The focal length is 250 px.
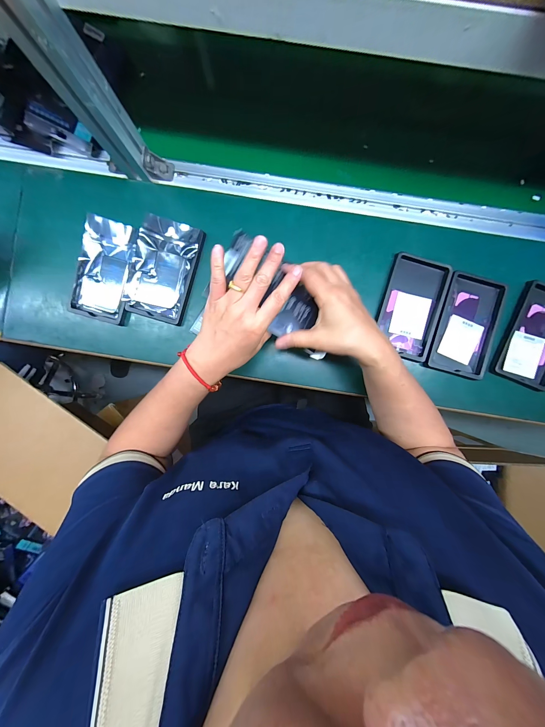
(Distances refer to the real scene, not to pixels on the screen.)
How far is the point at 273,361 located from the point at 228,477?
0.213 m

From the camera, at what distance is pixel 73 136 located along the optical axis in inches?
15.40

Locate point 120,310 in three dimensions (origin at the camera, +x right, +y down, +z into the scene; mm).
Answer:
(-251, -87, 406)

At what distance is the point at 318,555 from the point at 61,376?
132.5cm

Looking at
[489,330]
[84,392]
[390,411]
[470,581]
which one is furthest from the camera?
[84,392]

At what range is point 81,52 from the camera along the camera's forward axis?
262 millimetres

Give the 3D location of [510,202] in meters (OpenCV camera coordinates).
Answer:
(0.403, -0.272, 0.417)

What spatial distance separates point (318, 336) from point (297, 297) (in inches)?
2.69

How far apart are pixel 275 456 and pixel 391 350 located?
18.4cm

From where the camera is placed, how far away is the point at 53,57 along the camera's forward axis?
9.59 inches

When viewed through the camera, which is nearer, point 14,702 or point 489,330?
point 14,702

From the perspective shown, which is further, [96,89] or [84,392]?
[84,392]

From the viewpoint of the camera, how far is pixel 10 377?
45.5 cm

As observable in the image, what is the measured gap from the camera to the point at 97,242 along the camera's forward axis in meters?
0.402

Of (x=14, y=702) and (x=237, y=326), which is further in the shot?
(x=237, y=326)

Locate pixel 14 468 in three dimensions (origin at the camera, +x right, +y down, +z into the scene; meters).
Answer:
(-0.470, 0.192, 0.449)

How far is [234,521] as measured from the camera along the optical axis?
0.185 metres

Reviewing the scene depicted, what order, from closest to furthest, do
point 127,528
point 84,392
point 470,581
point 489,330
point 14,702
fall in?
point 14,702 < point 470,581 < point 127,528 < point 489,330 < point 84,392

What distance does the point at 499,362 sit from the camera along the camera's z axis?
0.403 m

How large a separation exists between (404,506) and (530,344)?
39.9cm

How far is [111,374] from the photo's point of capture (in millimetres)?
1121

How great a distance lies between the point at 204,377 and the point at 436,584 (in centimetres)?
26.0

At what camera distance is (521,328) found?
0.405 m
